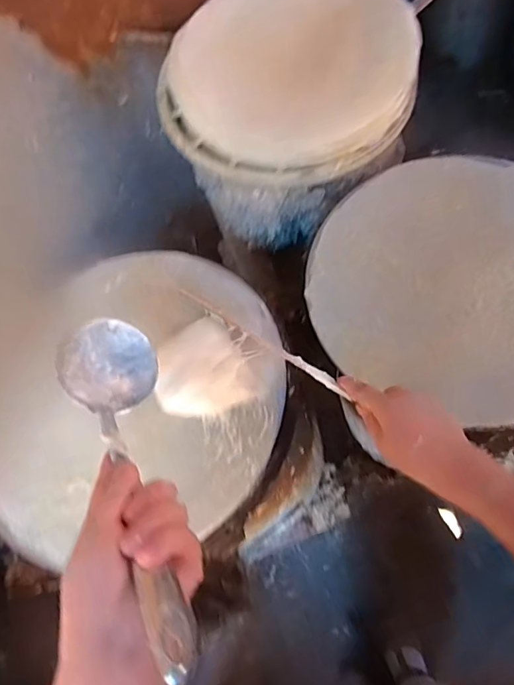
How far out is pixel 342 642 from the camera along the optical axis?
3.740ft

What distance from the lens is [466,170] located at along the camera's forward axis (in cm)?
60.0

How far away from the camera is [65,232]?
921 millimetres

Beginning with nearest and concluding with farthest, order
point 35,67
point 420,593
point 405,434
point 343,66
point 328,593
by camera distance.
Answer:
point 405,434
point 343,66
point 35,67
point 420,593
point 328,593

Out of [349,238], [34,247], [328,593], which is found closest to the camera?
[349,238]

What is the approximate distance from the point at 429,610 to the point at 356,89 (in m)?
1.12

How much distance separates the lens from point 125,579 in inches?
10.36

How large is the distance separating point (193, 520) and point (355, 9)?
73.4 centimetres

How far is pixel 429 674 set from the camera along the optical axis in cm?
102.2

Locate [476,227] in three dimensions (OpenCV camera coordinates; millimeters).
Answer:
(280, -145, 553)

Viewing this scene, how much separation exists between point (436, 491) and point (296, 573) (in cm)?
97.5

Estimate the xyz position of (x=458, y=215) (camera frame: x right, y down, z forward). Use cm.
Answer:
(26.5, -16.6, 57.1)

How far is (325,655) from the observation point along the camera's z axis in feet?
3.78

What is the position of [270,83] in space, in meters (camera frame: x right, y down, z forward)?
(0.024, -0.371, 0.667)

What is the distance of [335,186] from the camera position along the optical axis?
2.323 ft

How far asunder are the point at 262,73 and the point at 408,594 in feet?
3.80

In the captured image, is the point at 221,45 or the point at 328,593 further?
the point at 328,593

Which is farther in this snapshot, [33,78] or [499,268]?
[33,78]

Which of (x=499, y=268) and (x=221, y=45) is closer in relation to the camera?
(x=499, y=268)

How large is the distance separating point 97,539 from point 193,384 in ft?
0.81

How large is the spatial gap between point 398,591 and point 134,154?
3.878ft

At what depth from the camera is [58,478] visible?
21.10 inches

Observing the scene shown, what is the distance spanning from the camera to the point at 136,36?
0.87m
